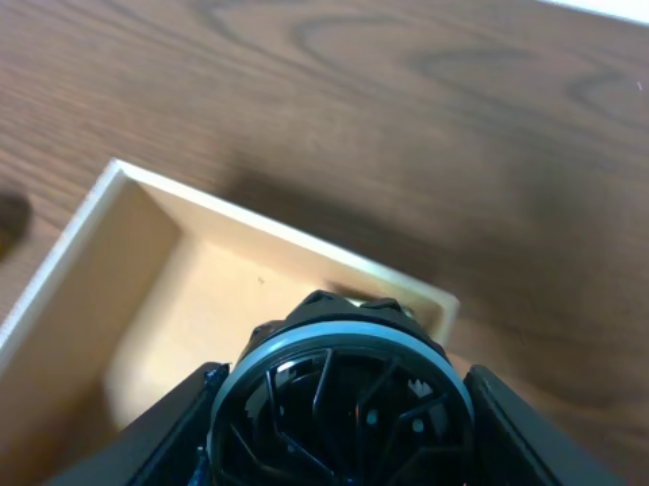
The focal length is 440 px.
The distance between the lens and the spot at pixel (505, 24) is 376 millimetres.
The spot at pixel (334, 69) appears at a camera distance of 365 millimetres.
The spot at pixel (450, 273) lies at roughly 307 millimetres from the camera.
The segment joining the spot at pixel (250, 258) and the spot at pixel (505, 24) has a length of 299 millimetres.
